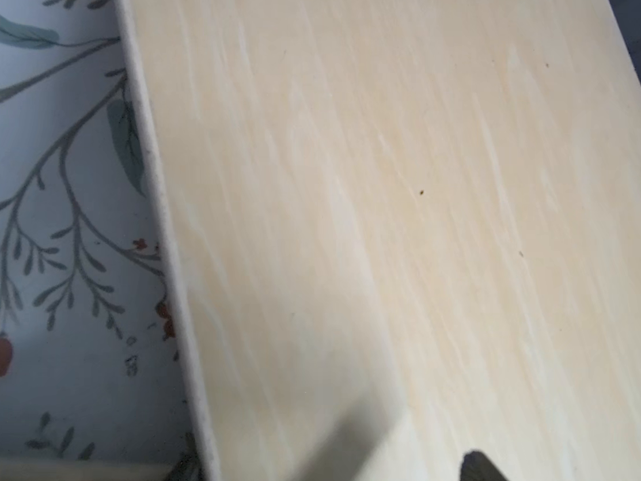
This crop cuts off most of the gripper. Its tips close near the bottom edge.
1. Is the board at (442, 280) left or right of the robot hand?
Right
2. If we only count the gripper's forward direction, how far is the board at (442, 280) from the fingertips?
0.054 meters
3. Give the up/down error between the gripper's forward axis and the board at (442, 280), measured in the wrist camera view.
0.019 meters up
